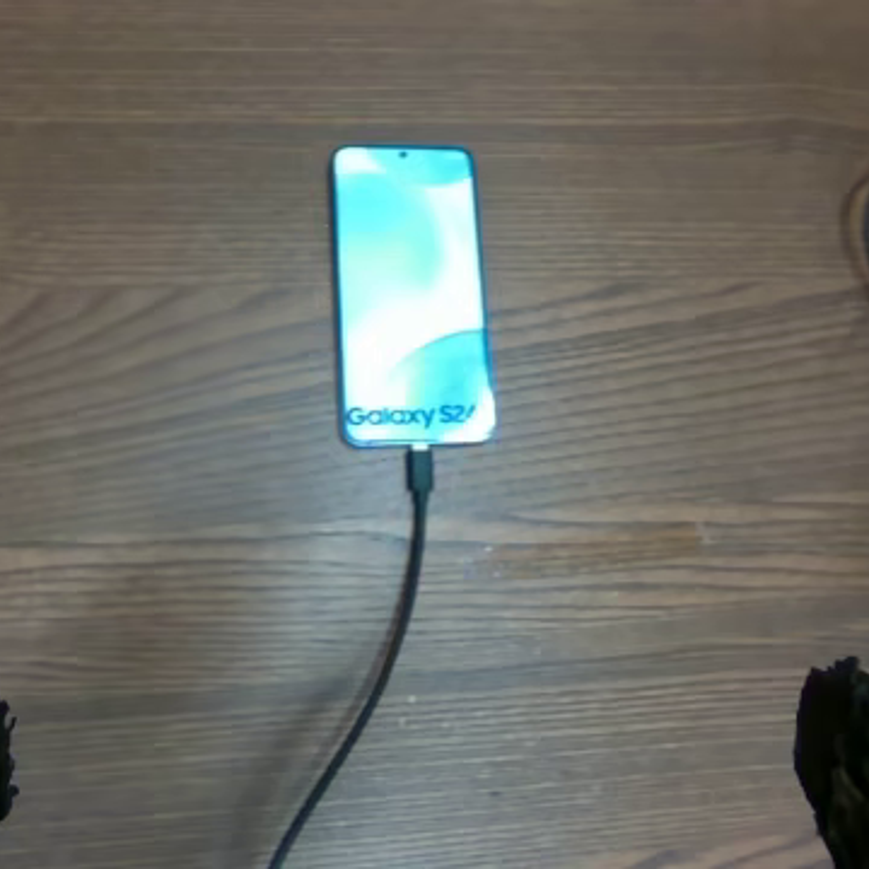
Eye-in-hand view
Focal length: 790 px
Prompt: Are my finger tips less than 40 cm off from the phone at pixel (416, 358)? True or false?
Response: true

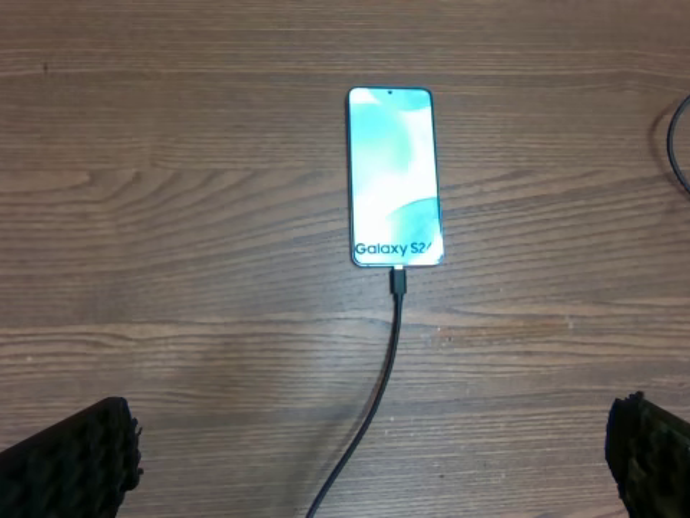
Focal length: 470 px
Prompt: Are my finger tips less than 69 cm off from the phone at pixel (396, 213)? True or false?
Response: true

